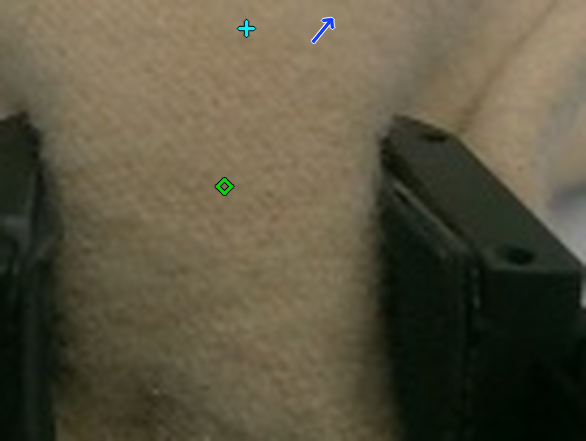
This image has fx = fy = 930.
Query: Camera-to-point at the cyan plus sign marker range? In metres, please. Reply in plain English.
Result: I'd estimate 0.093 metres.
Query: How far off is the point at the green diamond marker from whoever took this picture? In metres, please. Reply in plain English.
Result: I'd estimate 0.089 metres.
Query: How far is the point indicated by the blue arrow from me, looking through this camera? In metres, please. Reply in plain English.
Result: The camera is 0.097 metres from the point indicated by the blue arrow.
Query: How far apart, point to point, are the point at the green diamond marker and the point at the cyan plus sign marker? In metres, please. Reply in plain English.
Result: approx 0.017 metres
